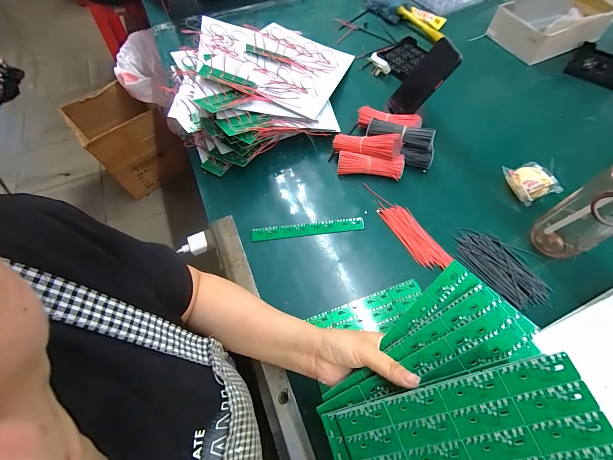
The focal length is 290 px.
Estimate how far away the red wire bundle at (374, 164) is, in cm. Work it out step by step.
Edge pixels: (337, 163), (404, 167)
Physical size: about 12.5 cm
Size in pixels = sqrt((404 - 337)^2 + (167 - 163)^2) = 67 px
Distance = focal length * physical size / size in pixels = 290 * 12.5 / 67 = 54.1 cm
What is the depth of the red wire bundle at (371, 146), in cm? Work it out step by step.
Edge pixels: (332, 146), (402, 146)
Physical size: about 13.0 cm
Size in pixels = 402 - 332 = 70 px
Distance = focal length * physical size / size in pixels = 290 * 13.0 / 70 = 53.9 cm
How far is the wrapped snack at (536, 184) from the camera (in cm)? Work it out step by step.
Edge pixels: (510, 189), (551, 172)
Physical size: about 7.9 cm
Size in pixels = sqrt((551 - 510)^2 + (189 - 172)^2) = 44 px
Distance = focal length * physical size / size in pixels = 290 * 7.9 / 44 = 52.1 cm
